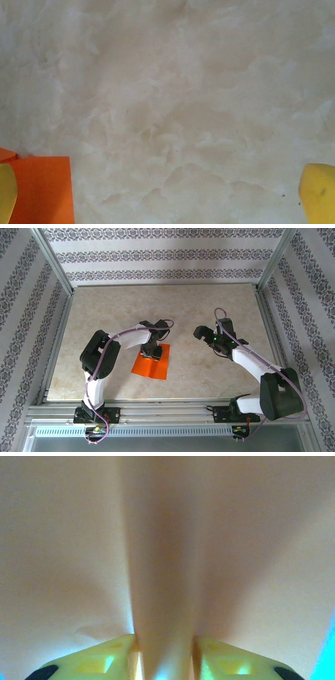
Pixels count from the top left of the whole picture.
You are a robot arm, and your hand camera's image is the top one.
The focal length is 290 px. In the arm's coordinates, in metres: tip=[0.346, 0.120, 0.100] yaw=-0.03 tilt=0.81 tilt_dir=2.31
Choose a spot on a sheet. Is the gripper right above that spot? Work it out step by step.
Sheet: at (42, 199)
Where the gripper would land: (249, 142)
Gap right in the image ≈ -0.194 m
Gap up in the image ≈ -0.068 m
Image right, in the arm's axes = (cos(yaw), sin(yaw)) = (cos(-0.03), sin(-0.03)) = (1.000, -0.030)
Image up, in the arm's axes = (-sin(yaw), cos(yaw)) = (0.030, 1.000)
Move = gap right × image right + gap up × image up = -0.194 × (1.000, -0.030) + (-0.068) × (0.030, 1.000) = (-0.196, -0.062) m
Target = tip + move = (0.346, 0.120) + (-0.196, -0.062) = (0.150, 0.058) m
Length of the move = √((-0.196)² + (-0.062)²) = 0.206 m
Lined up (within 0.02 m)? 0.206 ≥ 0.02, so no
